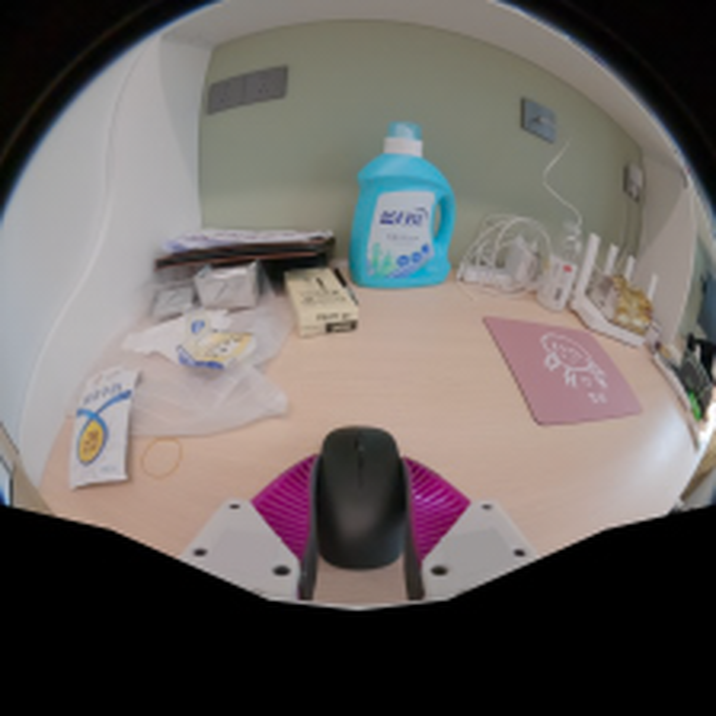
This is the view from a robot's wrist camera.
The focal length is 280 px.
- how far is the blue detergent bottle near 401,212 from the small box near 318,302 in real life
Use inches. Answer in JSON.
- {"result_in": 7}
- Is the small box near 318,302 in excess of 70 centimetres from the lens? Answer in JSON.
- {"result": false}
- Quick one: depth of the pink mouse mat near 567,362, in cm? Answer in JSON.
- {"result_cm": 32}
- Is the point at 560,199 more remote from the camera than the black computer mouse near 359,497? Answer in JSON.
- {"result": true}
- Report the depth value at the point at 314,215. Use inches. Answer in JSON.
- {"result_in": 19}
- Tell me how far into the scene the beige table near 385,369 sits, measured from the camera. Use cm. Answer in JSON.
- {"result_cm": 29}
